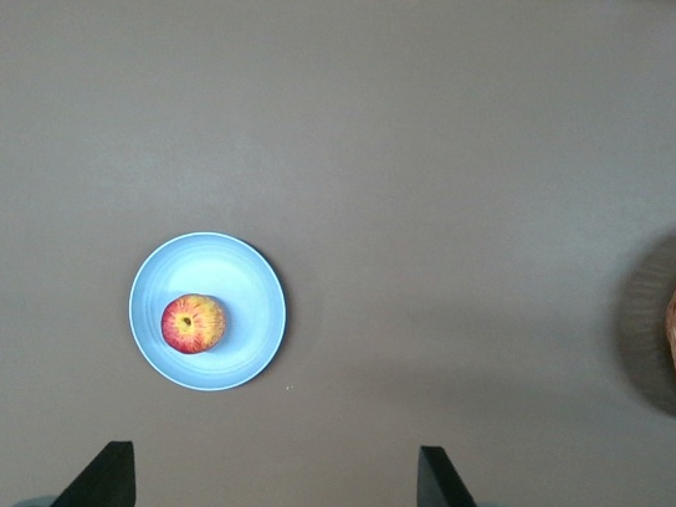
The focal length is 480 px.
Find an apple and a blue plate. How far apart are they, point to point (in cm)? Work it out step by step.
Apple: at (194, 318), depth ≈ 55.8 cm
Blue plate: at (216, 265), depth ≈ 61.0 cm
Difference in the image plane ≈ 6.7 cm
Depth difference = 61.0 - 55.8 = 5.2 cm
Straight-line distance = √(difference in the image plane² + depth difference²) = √(6.7² + 5.2²) = 8.5 cm
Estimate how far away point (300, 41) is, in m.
0.58
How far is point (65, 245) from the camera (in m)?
0.63
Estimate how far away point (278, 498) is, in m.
0.64
